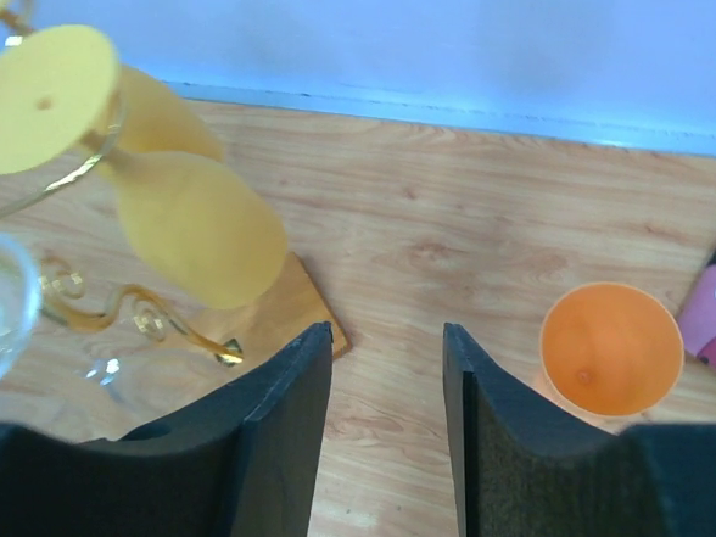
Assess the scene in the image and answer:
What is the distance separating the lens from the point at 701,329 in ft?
1.341

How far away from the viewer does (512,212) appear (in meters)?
0.522

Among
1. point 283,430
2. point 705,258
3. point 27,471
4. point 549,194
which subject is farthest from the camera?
point 549,194

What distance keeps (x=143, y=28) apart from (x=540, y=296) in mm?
549

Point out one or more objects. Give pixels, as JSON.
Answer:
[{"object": "orange glass", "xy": [609, 350]}]

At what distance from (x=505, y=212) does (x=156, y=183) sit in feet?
1.152

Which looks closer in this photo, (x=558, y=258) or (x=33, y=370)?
(x=558, y=258)

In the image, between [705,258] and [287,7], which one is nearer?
[705,258]

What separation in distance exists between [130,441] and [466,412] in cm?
5.4

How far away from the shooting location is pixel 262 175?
619 millimetres

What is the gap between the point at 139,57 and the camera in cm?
70.2

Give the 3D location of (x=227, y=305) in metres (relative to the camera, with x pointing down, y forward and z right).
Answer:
(0.024, 0.348, -0.084)

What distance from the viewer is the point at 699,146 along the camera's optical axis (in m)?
0.499

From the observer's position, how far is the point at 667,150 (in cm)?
50.4

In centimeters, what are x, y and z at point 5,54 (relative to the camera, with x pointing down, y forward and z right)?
(-9.6, 24.7, -15.7)

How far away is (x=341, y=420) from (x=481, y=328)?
0.517ft

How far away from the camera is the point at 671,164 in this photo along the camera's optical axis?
49.4 cm

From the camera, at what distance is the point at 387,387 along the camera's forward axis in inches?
19.40
